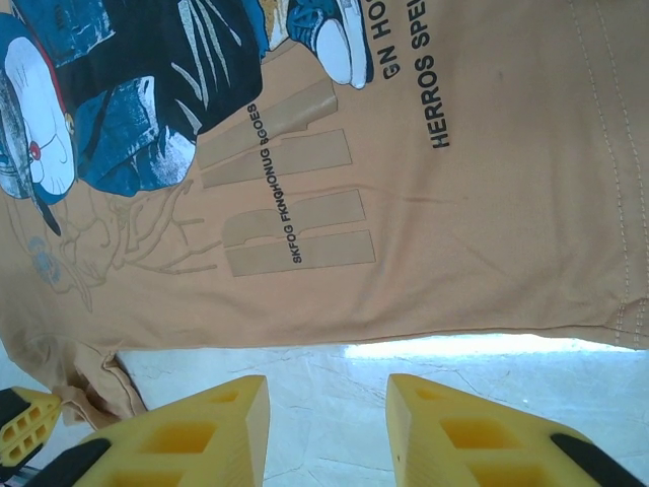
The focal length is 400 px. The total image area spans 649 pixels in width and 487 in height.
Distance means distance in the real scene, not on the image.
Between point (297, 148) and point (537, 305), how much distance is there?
5.24 inches

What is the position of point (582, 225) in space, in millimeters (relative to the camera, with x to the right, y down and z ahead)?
(101, -7, 152)

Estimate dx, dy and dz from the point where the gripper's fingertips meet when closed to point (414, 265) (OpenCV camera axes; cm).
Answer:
(4.4, -2.5, 9.8)

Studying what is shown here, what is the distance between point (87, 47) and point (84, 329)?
24.1 cm

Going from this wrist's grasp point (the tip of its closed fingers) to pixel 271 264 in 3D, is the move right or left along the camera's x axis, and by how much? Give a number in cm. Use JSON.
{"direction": "left", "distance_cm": 3.0}

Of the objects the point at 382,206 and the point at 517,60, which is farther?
the point at 382,206

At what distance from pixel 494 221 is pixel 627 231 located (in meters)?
0.046

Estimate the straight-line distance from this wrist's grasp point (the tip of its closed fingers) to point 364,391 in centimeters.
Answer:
14.4

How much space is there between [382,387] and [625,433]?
0.108 metres

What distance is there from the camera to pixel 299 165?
206 millimetres

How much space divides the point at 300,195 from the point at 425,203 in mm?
66

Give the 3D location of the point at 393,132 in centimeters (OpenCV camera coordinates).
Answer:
(3.3, -5.0, 17.8)

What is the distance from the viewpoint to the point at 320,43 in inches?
7.16

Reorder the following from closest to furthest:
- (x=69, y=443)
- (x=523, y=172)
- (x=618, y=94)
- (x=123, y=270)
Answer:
1. (x=618, y=94)
2. (x=523, y=172)
3. (x=123, y=270)
4. (x=69, y=443)

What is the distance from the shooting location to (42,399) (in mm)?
340

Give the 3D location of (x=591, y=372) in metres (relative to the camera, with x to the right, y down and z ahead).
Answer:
(0.114, 0.054, 0.165)

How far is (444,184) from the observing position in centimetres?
17.3

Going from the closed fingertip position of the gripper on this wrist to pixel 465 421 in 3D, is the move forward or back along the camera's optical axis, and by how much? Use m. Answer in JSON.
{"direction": "back", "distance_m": 0.023}

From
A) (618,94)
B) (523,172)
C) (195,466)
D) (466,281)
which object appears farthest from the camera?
(466,281)

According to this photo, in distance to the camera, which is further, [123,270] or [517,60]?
[123,270]

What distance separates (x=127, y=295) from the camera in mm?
315

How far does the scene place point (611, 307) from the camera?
155 millimetres

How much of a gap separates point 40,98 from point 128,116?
0.329ft

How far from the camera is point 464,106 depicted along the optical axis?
16.1 cm

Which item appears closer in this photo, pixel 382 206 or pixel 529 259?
pixel 529 259

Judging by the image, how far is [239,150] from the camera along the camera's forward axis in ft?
0.727

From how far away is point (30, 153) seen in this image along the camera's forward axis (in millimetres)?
326
